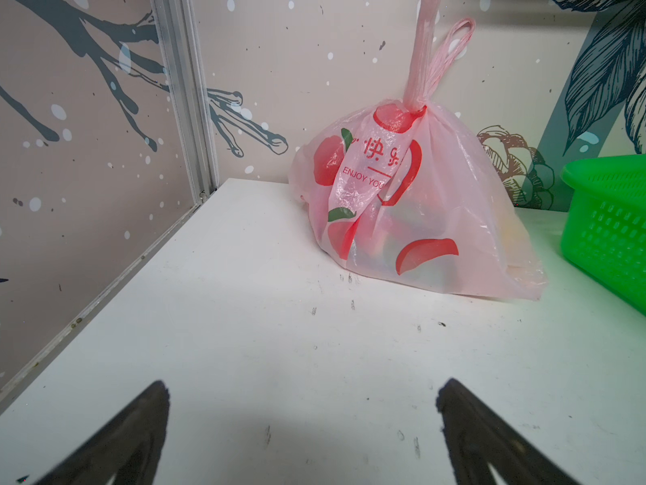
**Question:** Looking at this photo, what's the depth of the surface at (603,317), in m? Number only.
**Answer:** 0.294

**Question:** Which of the two, the surface at (211,137) or the surface at (422,345), is further from the camera?
**Answer:** surface at (211,137)

**Question:** Is the surface at (223,87) set back farther from the camera than the surface at (130,171)? Answer yes or no.
**Answer:** Yes.

**Question:** Estimate how far from the lens the surface at (124,292) is. (in m) Number only.
**Answer:** 0.269

**Question:** need distance the surface at (211,137) to the surface at (422,345)
(in m) Number only.
**Answer:** 0.453

**Question:** So how far away from us is the surface at (47,119) in this picture, in m? Number only.
**Answer:** 0.243

